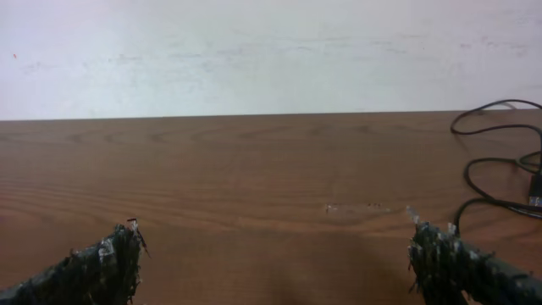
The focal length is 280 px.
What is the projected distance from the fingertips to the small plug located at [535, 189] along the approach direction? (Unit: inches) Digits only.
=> 8.9
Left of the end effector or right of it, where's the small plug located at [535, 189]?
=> right
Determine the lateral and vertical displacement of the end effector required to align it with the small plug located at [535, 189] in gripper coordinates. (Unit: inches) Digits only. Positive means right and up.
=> 13.4, -4.6
